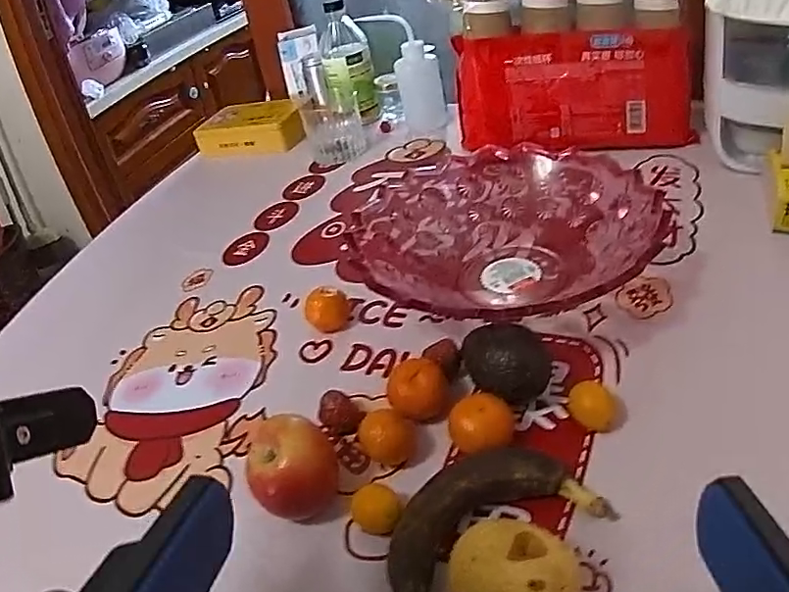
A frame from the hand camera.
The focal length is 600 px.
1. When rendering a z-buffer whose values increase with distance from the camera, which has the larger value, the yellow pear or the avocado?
the avocado
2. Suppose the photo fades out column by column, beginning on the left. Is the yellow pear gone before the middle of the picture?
no
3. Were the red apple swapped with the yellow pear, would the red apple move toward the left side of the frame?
no
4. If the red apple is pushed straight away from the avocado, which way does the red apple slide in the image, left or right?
left
